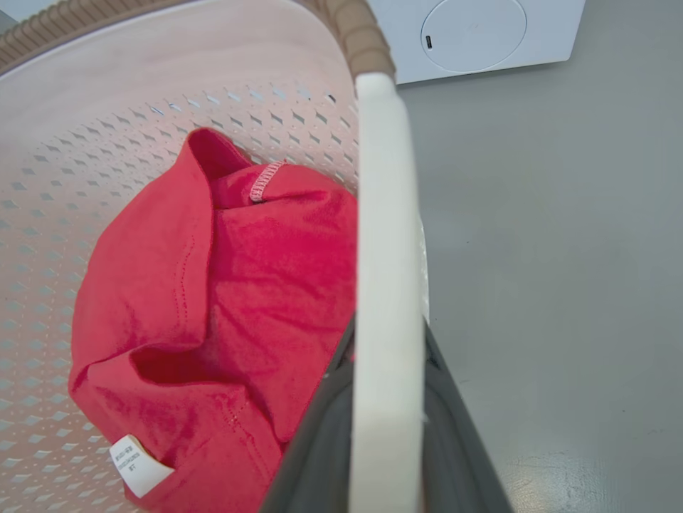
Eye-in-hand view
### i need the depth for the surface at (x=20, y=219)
21.8 cm

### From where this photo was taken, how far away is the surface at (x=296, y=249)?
16.3 cm

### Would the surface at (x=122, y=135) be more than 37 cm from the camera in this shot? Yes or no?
no

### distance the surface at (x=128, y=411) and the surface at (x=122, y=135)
13.1 cm

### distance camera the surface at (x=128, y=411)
16.0 cm

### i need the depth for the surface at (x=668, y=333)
14.5 cm

